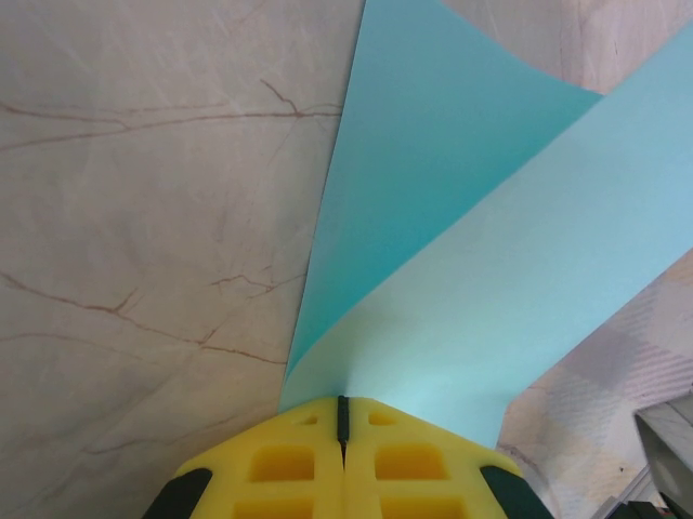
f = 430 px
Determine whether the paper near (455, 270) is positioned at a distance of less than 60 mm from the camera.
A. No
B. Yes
A. No
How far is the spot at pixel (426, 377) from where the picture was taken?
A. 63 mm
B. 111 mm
B. 111 mm
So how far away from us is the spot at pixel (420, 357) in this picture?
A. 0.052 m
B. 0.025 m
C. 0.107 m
C. 0.107 m
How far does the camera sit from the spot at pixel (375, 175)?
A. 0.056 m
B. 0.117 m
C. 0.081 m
C. 0.081 m
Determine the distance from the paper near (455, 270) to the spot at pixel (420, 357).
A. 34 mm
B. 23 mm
B. 23 mm
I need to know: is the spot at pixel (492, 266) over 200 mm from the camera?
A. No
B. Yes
A. No
